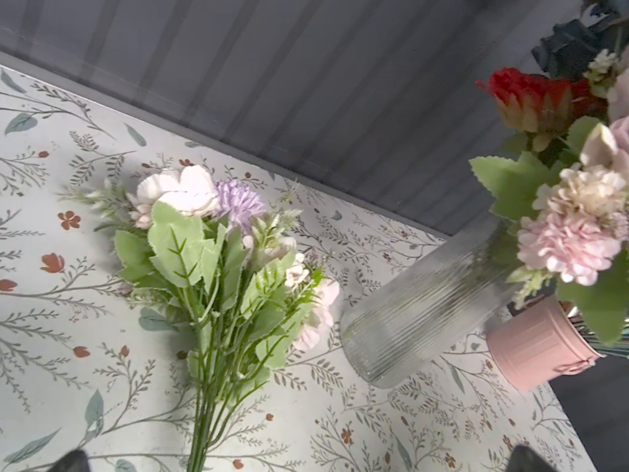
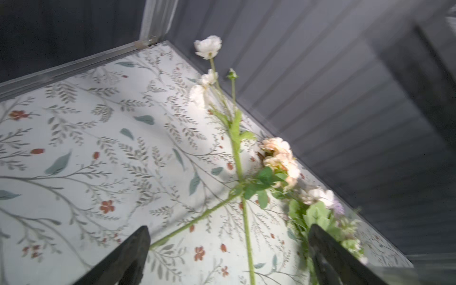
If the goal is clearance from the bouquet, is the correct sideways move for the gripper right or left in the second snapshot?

Left

